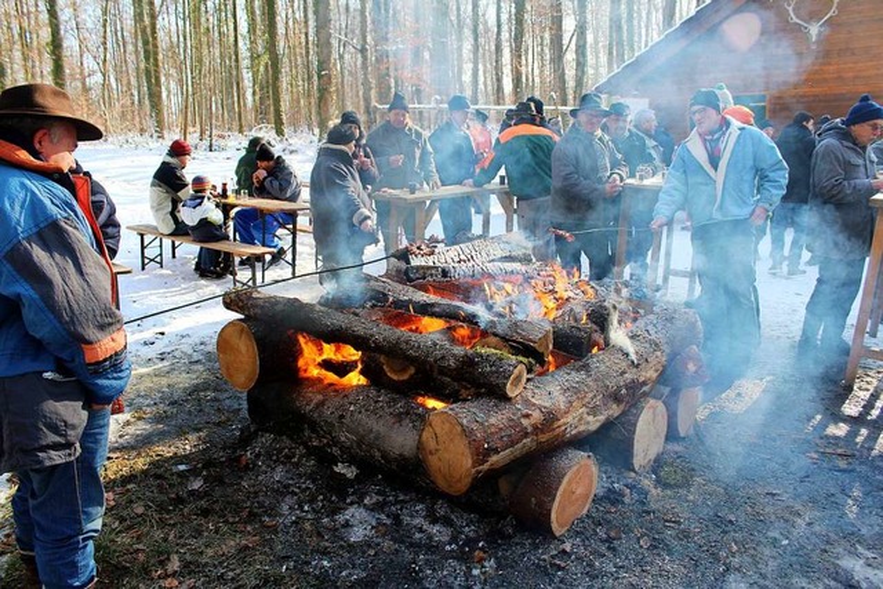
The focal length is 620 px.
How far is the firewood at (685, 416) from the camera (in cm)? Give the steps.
Edge pixels: (682, 388), (682, 438)
Actual size: about 36.5 cm
Apparent size = 438 - 388 = 50 px
Distance = focal length * actual size / apparent size = 620 * 36.5 / 50 = 452.6 cm
